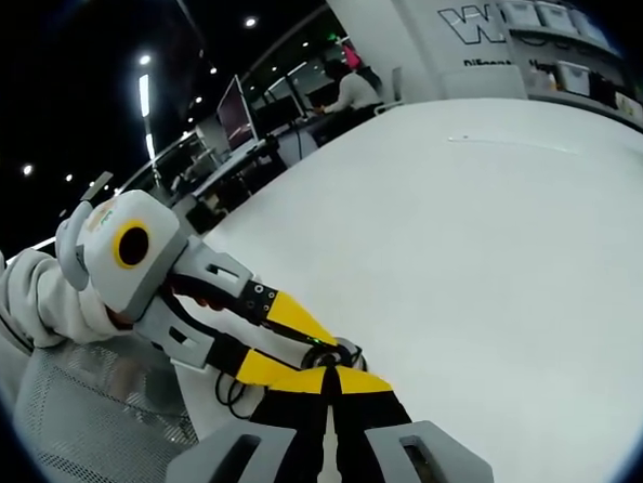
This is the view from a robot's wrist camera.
**Question:** The point at (480, 412) and the point at (171, 342): which of them is farther from the lens? Answer in a sentence.
**Answer:** The point at (171, 342) is farther.

**Question:** Give the depth of the point at (280, 328) relative to the camera. [meters] Roughly is fine. Tell me briefly.
**Answer:** About 0.14 m.

**Question:** What distance separates the point at (351, 160) from the camera? [meters] Roughly is fine. Tell me briefly.
**Answer:** Depth: 0.48 m.

**Question:** how far the point at (288, 223) from the point at (171, 342)
[meters] Roughly is fine. Answer in a sentence.
**Answer:** It's about 0.27 m.

**Question:** What's the spatial distance between the point at (260, 226) and the point at (280, 328)? [meters] Roughly is fine. Tell me briefly.
**Answer:** Just about 0.29 m.

**Question:** How far is the point at (260, 226) from me, looking through this camera? [meters] Roughly is fine. Answer in a sentence.
**Answer:** I'd estimate 0.40 m.

**Question:** Distance of the point at (288, 223) from the lens? [meters] Roughly is fine. Tell me briefly.
**Answer:** About 0.36 m.

